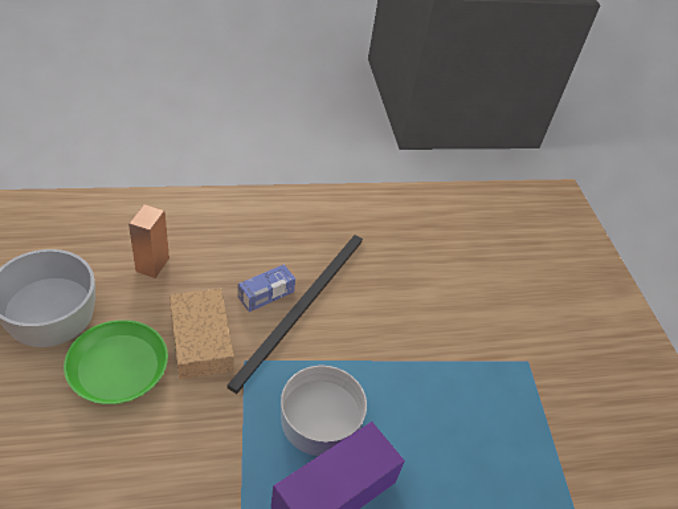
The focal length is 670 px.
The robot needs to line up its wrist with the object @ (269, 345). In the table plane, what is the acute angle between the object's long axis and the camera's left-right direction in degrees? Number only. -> 60
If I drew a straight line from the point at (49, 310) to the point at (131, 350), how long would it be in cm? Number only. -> 9.1
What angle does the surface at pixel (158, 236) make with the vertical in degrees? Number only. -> 0
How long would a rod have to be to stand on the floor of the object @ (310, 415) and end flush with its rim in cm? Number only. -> 2.2
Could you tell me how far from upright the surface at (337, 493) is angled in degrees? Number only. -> 90
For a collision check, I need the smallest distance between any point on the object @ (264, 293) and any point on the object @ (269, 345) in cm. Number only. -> 1.2
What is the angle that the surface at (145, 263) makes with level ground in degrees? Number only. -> 90
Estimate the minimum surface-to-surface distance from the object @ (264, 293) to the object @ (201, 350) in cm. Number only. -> 1.8
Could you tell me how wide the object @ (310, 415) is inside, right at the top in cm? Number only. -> 7.2
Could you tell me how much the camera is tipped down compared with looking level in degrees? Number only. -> 47
